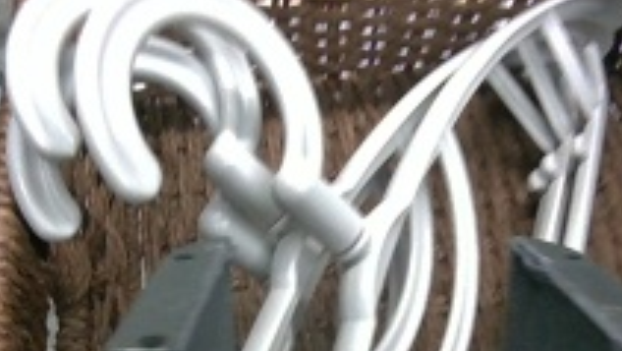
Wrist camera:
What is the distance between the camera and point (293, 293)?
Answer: approx. 167 mm
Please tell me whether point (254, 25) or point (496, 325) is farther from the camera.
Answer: point (496, 325)
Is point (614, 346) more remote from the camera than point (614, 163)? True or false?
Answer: false
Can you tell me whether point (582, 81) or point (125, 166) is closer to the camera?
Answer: point (125, 166)
